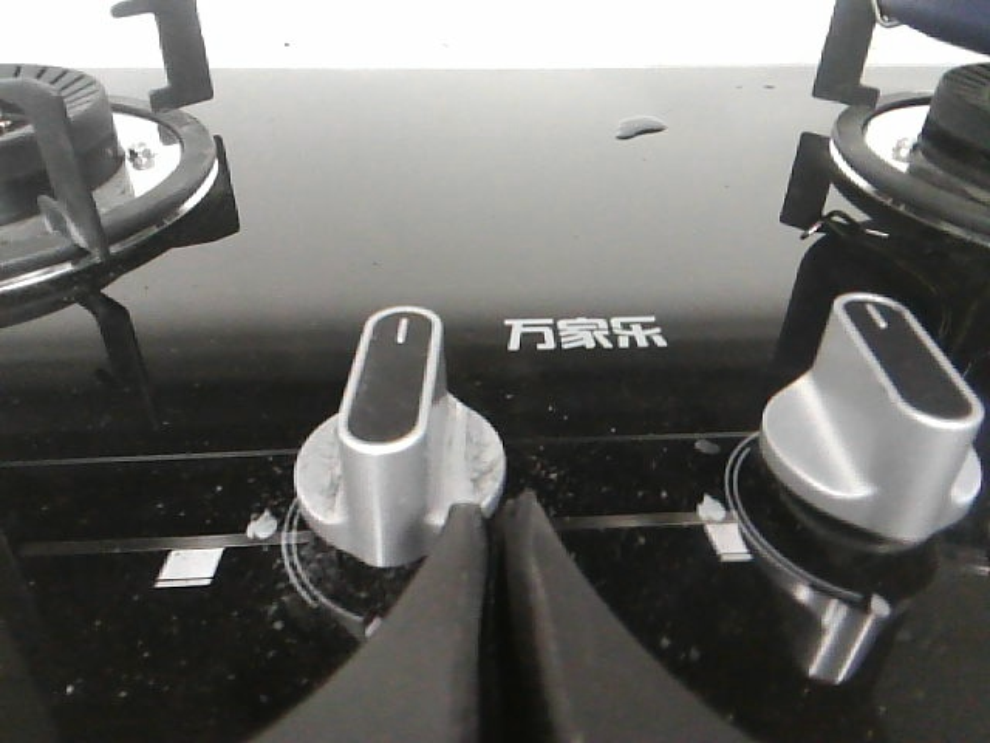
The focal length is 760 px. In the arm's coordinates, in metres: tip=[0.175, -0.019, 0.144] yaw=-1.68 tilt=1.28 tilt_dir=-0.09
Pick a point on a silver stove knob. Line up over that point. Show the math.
Silver stove knob: at (404, 452)
Spot straight below the gripper: (493, 686)
Error right in the picture ≈ -0.015 m
Error up in the picture ≈ 0.018 m
Picture right, in the arm's axes = (cos(yaw), sin(yaw)) = (cos(-1.68), sin(-1.68)) = (-0.109, -0.994)
Picture up, in the arm's axes = (-sin(yaw), cos(yaw)) = (0.994, -0.109)
Move = error right × picture right + error up × picture up = -0.015 × (-0.109, -0.994) + 0.018 × (0.994, -0.109) = (0.020, 0.013) m
Goal = tip + move = (0.175, -0.019) + (0.020, 0.013) = (0.195, -0.006) m
Distance to move = √(0.020² + 0.013²) = 0.024 m
Already lined up (within 0.02 m)? 0.024 ≥ 0.02, so no
